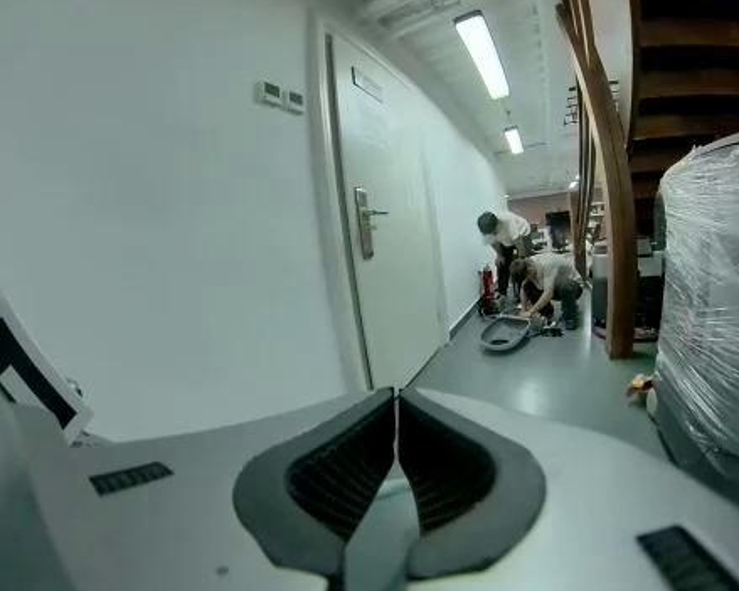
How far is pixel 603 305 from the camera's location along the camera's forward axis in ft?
4.828

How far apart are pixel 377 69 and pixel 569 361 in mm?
2340

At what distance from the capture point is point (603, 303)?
146.7 centimetres

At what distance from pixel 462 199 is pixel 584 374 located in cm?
209.3

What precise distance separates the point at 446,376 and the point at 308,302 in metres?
1.127

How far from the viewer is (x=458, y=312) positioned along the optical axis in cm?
240.2

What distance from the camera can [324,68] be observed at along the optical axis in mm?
927

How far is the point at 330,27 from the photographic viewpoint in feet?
3.059

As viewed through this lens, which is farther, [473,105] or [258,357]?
[473,105]

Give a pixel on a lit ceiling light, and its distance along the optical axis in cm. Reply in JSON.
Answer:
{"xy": [487, 51], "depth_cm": 136.8}

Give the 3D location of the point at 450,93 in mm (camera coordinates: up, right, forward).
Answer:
(2477, 973, 2455)

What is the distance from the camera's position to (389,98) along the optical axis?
4.565 feet

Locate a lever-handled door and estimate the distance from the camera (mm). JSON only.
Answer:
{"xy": [388, 266], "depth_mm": 1408}

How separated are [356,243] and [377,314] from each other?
39.6 cm

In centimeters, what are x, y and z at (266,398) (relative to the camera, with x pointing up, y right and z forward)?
(-36.5, -36.1, 86.3)

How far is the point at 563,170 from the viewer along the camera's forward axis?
11.529ft

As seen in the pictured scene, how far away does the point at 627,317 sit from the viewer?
3.639ft

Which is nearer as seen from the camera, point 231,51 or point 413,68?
point 231,51
